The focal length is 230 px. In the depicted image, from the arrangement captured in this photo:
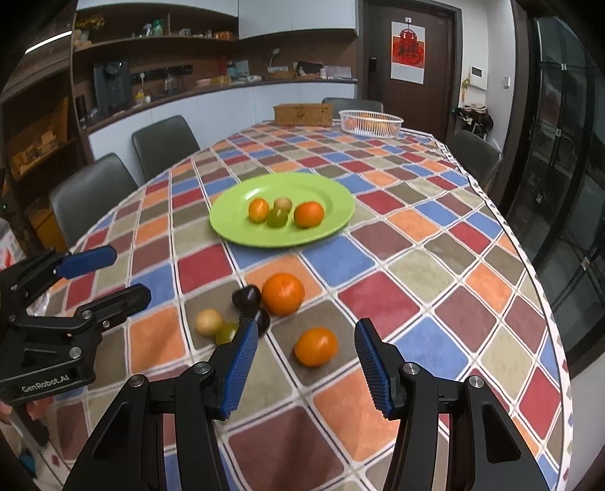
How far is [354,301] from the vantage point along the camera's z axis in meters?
0.230

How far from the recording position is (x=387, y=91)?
72.98 inches

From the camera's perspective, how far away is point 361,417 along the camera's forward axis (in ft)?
0.457

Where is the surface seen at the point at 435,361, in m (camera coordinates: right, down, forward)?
(0.122, 0.104, 0.169)

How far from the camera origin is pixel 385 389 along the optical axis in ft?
0.220

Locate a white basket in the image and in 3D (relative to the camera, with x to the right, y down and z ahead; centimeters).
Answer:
(370, 121), at (24.4, -45.5, 74.4)

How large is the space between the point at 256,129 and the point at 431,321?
1.002 metres

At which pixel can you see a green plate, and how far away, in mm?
[333,196], 369 mm

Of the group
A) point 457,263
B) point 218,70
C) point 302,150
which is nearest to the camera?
point 457,263

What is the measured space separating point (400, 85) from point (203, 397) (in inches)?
101.32

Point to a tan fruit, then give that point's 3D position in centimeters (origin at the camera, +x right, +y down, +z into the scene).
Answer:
[209, 321], at (-8.3, 6.6, 18.7)

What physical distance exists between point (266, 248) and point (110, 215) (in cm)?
44.5

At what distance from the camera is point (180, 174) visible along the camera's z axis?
555 mm

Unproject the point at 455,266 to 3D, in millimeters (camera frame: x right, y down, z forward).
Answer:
(202, 25, 261)

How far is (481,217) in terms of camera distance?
358mm

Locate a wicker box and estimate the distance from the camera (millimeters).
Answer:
[302,112], 905 millimeters

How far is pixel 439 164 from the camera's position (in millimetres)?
568

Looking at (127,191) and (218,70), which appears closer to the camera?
(127,191)

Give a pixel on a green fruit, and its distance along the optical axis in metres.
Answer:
[225,333], 0.179 metres

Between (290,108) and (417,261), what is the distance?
3.000 feet

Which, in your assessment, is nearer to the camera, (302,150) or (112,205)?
(302,150)

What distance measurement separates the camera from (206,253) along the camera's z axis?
0.294 meters
